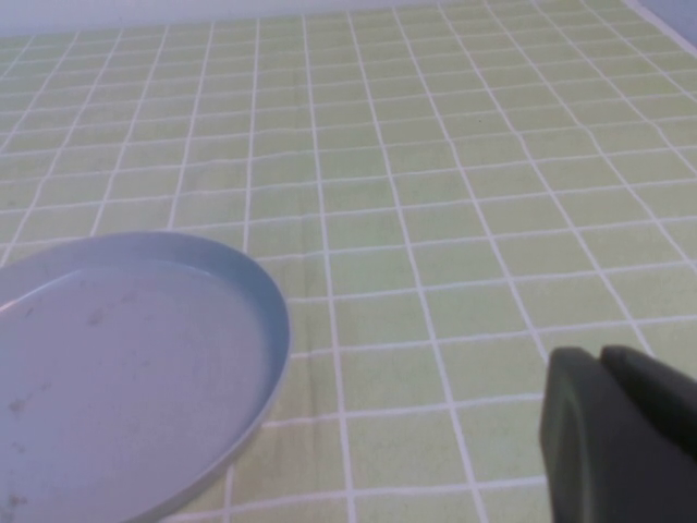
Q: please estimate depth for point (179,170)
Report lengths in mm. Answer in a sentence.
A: From where the picture was taken, point (179,170) is about 487 mm away.
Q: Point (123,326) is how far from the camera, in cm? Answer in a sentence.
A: The distance between the lens and point (123,326) is 35.5 cm.
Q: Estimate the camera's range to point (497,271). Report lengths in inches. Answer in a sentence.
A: Point (497,271) has a depth from the camera of 14.8 in.
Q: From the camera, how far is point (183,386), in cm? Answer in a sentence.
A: The depth of point (183,386) is 32.0 cm.
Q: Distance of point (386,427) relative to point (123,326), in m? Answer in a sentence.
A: From point (123,326) to point (386,427) it is 0.155 m.
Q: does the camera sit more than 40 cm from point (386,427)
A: No
